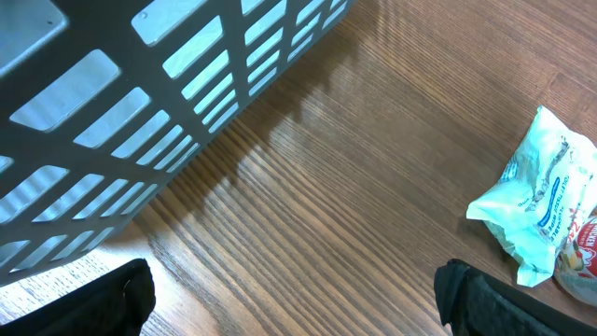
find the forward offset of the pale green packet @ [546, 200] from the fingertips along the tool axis Approx. 11.3 cm.
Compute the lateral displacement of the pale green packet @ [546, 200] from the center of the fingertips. Estimate: 17.8 cm to the right.
